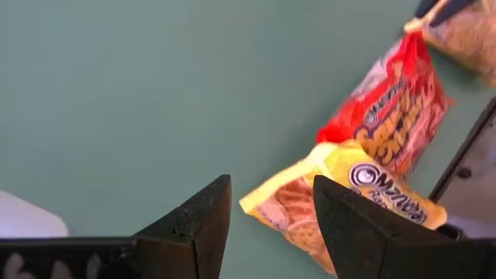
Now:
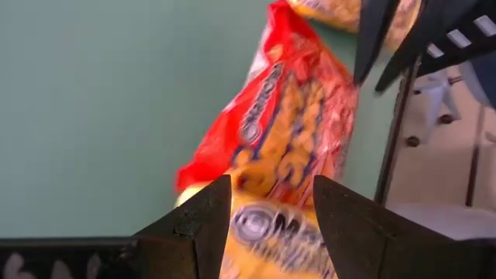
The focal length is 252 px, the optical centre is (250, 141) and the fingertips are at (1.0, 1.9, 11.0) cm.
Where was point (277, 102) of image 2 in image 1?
[393, 104]
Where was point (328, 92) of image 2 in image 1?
[425, 105]
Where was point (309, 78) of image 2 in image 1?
[418, 92]
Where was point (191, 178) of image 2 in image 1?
[325, 137]
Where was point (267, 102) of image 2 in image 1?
[387, 102]
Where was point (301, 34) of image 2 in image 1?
[421, 58]
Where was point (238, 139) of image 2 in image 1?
[361, 121]
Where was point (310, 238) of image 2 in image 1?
[391, 198]
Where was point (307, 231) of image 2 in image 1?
[392, 191]
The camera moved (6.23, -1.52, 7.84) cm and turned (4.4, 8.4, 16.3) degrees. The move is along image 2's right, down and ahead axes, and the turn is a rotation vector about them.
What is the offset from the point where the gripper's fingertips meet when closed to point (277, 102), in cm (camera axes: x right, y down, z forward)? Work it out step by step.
Same point in image 1: (393, 104)
Lens distortion: small
With the camera's turn undone = (393, 104) rotated by (-4.4, -8.4, -16.3) degrees = (335, 94)
Disparity in x = 335 - 277 = 58 px
Pixels from centre = 335 - 250 = 85 px
Depth = (focal length * move right - pixels from centre * move ahead) / disparity = (252 * 6.23 - 85 * 7.84) / 58 = (1569.96 - 666.4) / 58 = 903.56 / 58 = 15.6 cm
Right of the camera = (x - centre x) * depth / focal length = (277 - 250) * 15.6 / 252 = 1.7 cm
Down from the camera = (y - centre y) * depth / focal length = (102 - 141) * 15.6 / 252 = -2.4 cm
From the fingertips = (right, down, depth) - fingertips = (1.7, -2.4, 15.6) - (1.0, 1.9, 11.0) = (0.7, -4.3, 4.6) cm
If I closed now, would that point be between the fingertips? no
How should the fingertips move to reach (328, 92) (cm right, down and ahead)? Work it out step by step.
Same point in image 1: (425, 105)
Lens distortion: small, but there's too little parallax to triangulate reliably
Depth ~ 16.9 cm
Right of the camera = (x - centre x) * depth / focal length = (328 - 250) * 16.9 / 252 = 5.2 cm
Down from the camera = (y - centre y) * depth / focal length = (92 - 141) * 16.9 / 252 = -3.3 cm
From the fingertips = (right, down, depth) - fingertips = (5.2, -3.3, 16.9) - (1.0, 1.9, 11.0) = (4.2, -5.2, 5.9) cm
If I closed now, would that point be between the fingertips? no
